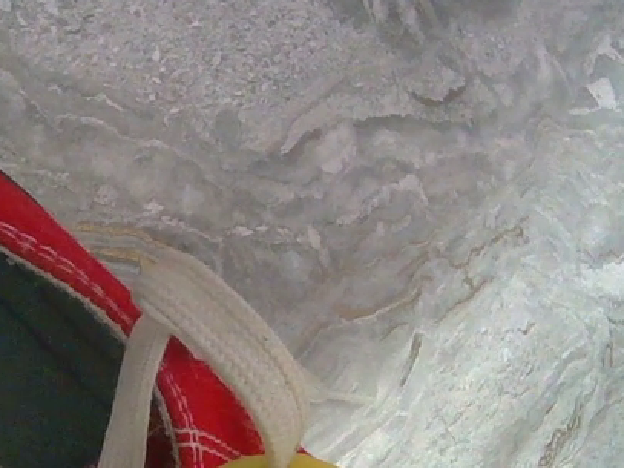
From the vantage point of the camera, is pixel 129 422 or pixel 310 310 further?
pixel 310 310

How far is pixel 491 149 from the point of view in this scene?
305mm

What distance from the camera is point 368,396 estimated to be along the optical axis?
0.237 metres

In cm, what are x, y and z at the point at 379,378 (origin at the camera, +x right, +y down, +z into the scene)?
(2.7, 5.8, 24.2)

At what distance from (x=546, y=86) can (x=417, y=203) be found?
0.134 meters

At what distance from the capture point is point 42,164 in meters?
0.162

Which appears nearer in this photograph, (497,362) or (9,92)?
(9,92)

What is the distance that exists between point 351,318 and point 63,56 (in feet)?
0.449

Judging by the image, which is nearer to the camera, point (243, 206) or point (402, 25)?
point (243, 206)

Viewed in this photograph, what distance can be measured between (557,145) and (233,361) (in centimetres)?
31.4

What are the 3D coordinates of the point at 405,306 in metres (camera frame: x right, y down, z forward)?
(0.039, 0.030, 0.255)

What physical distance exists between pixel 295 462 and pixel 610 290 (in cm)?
34.4

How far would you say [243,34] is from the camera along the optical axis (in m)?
0.212

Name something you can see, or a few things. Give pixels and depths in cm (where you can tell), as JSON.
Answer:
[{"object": "flat lace", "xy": [218, 341]}, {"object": "marble", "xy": [454, 201], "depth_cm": 28.3}]

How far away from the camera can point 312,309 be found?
22.2cm

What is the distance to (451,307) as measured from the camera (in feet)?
0.903

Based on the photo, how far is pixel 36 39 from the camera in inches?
6.47

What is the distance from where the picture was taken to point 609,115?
0.393m
